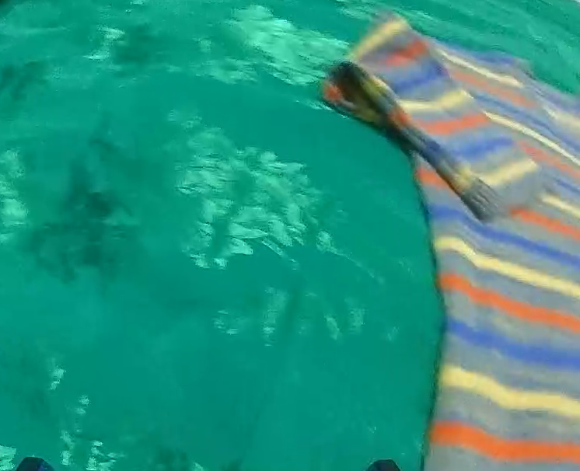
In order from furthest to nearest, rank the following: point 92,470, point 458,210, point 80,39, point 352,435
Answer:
point 80,39
point 458,210
point 352,435
point 92,470

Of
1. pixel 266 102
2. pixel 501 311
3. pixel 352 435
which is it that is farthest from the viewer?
pixel 266 102

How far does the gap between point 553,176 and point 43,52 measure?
422 millimetres

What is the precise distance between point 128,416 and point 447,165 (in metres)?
0.24

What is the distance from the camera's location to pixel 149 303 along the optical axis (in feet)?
0.69

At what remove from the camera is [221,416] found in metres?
0.18

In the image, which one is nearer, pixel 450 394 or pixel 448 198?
pixel 450 394

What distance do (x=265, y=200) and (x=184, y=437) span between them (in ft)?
0.45

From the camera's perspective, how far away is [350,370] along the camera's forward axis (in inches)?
8.14

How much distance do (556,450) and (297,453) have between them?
0.13 meters

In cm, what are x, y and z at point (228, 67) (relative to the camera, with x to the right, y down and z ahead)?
(-4.2, -13.0, 35.1)

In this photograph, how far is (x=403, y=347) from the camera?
219 millimetres

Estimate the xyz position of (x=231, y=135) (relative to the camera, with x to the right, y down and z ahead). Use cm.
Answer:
(-3.5, -6.3, 29.7)

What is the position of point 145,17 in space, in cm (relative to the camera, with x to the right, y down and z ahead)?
(-12.1, -20.8, 40.0)

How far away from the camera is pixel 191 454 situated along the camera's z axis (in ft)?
0.56

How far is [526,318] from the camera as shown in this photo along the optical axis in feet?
0.80

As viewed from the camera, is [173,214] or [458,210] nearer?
[173,214]

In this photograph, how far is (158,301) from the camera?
0.698ft

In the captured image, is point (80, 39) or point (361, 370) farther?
point (80, 39)

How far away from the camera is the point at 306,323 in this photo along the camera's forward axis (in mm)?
218

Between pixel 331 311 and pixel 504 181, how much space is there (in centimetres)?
17.8

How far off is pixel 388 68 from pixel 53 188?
0.26 m

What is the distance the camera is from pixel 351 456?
0.594 ft
